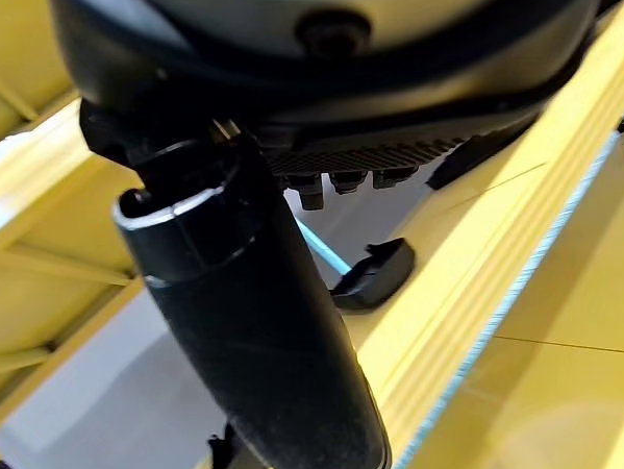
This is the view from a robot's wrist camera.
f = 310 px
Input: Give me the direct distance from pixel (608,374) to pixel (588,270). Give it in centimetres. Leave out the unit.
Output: 26.4
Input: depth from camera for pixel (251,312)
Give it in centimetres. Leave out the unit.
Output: 6.0
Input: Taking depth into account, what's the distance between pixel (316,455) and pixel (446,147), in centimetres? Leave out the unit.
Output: 7.8
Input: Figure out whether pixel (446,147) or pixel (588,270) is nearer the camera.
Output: pixel (446,147)
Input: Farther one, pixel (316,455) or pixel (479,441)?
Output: pixel (479,441)
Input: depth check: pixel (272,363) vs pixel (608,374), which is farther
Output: pixel (608,374)
